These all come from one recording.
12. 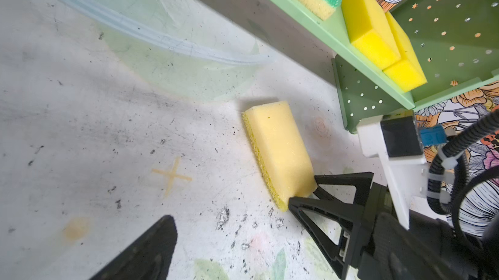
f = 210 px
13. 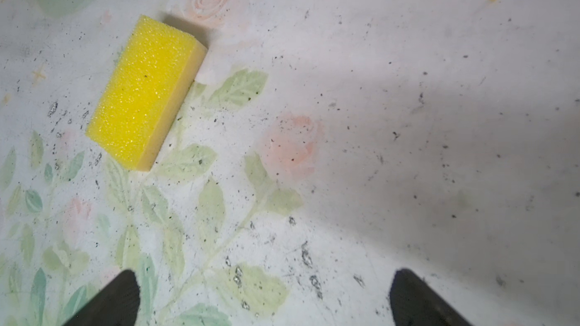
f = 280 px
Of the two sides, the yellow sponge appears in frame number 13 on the left.
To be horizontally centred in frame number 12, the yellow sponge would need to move left.
